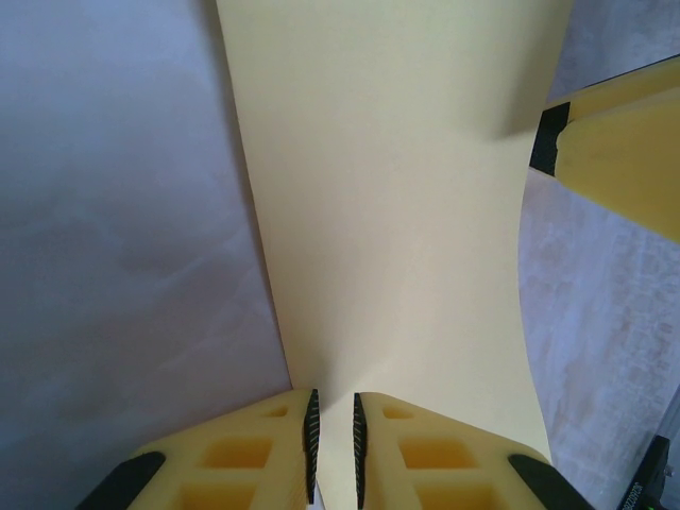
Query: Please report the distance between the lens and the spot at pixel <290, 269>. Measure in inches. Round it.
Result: 3in
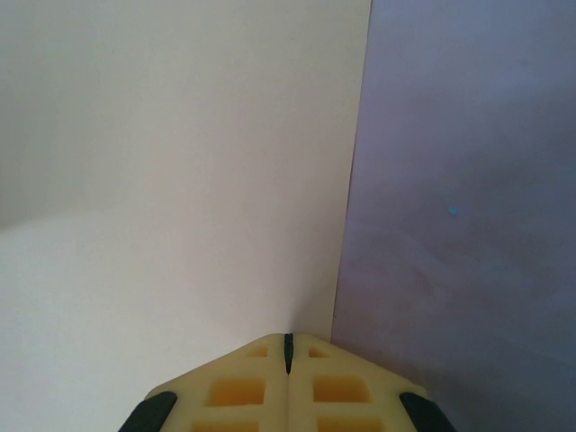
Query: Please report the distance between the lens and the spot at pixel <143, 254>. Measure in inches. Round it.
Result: 5in
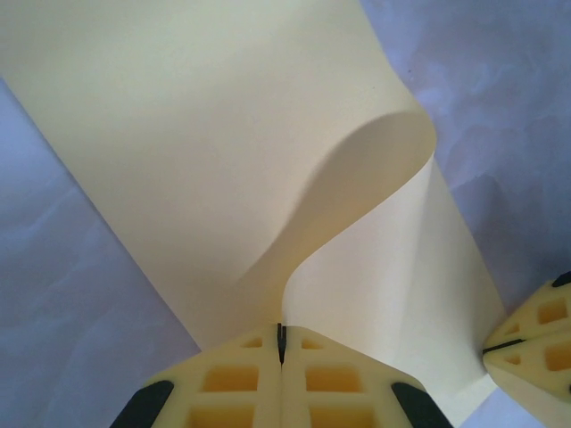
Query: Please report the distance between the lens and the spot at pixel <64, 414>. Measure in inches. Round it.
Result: 4in
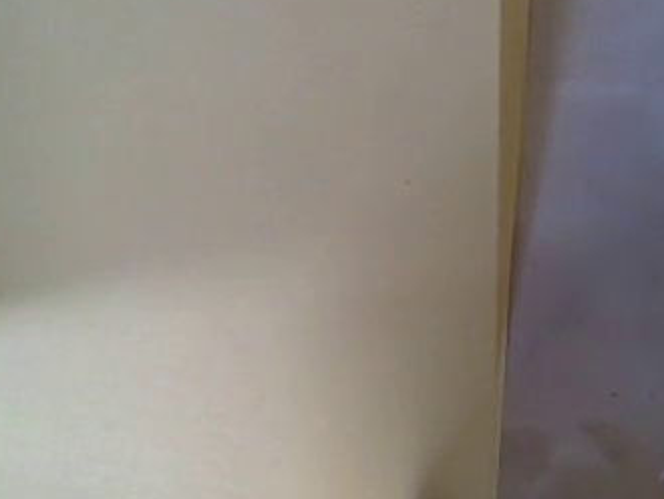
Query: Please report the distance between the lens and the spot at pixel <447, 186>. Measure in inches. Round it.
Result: 3in
